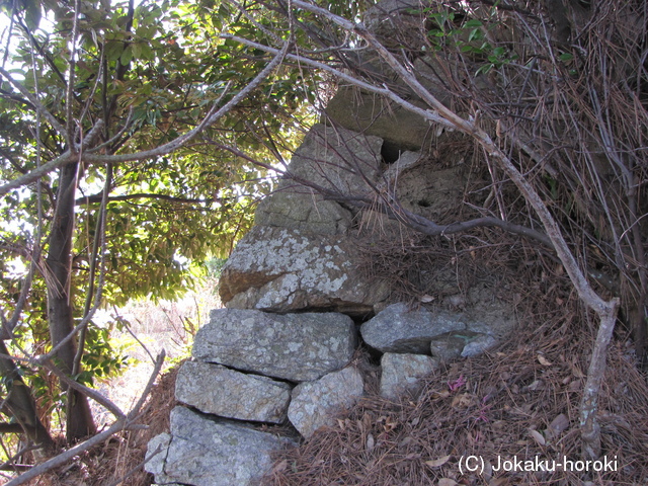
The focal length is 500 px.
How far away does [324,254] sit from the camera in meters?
2.91

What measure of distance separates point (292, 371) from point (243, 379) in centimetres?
25

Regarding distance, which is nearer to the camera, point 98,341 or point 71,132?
point 71,132

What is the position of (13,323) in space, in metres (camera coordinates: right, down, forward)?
(-1.06, 0.28, 1.73)

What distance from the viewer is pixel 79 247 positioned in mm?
3832

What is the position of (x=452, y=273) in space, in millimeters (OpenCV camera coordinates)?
(710, 171, 2795)

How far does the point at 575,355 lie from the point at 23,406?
10.4 ft

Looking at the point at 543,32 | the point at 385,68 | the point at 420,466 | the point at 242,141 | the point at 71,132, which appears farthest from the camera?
the point at 242,141

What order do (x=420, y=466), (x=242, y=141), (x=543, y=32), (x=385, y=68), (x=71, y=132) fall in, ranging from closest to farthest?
(x=71, y=132) < (x=420, y=466) < (x=543, y=32) < (x=385, y=68) < (x=242, y=141)

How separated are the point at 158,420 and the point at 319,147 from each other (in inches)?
73.2

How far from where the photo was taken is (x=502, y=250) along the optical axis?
277 cm

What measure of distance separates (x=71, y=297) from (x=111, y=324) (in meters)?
0.42

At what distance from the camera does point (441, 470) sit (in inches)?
80.7

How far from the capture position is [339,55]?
2.74m

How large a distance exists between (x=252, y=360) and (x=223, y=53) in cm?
197

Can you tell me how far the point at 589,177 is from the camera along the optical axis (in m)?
2.41

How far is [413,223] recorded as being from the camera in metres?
2.39

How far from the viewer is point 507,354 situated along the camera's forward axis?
2.43m

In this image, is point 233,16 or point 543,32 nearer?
point 543,32

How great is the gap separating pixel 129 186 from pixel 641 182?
12.8ft

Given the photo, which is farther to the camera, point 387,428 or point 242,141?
point 242,141

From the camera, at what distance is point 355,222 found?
10.1ft

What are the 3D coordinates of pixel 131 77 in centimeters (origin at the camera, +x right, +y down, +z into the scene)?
(-129, -110, 336)
